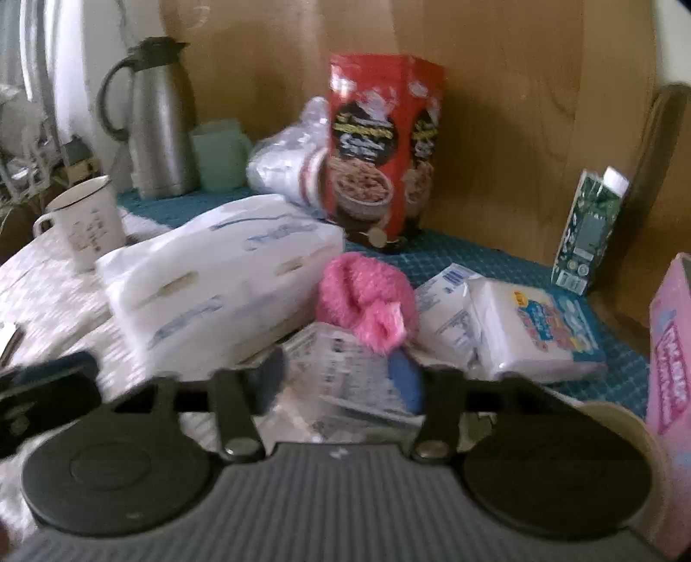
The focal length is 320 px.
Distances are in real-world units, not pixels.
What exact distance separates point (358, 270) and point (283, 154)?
24.1 cm

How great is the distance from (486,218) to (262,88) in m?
0.353

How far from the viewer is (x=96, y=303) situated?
22.7cm

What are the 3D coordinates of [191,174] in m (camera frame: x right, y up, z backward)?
(-0.224, 0.158, -0.429)

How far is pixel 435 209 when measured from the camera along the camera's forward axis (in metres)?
0.367

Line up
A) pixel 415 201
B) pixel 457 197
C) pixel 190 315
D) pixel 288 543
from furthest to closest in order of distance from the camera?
pixel 457 197, pixel 415 201, pixel 190 315, pixel 288 543

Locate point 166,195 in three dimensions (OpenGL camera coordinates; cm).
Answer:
(-26.2, 12.7, -42.3)

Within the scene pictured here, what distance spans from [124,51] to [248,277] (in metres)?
0.641

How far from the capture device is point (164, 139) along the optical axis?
1.253 ft

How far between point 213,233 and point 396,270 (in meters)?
0.109

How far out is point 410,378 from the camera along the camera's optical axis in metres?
0.096

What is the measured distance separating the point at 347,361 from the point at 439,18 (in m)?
0.336

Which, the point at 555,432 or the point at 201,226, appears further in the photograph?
the point at 201,226

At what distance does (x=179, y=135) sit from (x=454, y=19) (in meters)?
0.388

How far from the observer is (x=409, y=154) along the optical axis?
0.253 m

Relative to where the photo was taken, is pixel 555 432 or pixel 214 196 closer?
pixel 555 432

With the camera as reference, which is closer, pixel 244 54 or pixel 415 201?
pixel 415 201

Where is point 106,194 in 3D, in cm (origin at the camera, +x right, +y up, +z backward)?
(-24.3, 8.9, -26.1)

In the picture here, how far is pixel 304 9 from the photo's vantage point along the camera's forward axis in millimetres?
298

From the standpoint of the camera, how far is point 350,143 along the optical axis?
266mm

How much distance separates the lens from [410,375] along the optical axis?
0.316ft

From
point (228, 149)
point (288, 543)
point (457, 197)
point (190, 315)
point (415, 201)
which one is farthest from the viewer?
point (228, 149)

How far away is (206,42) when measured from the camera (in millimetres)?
381
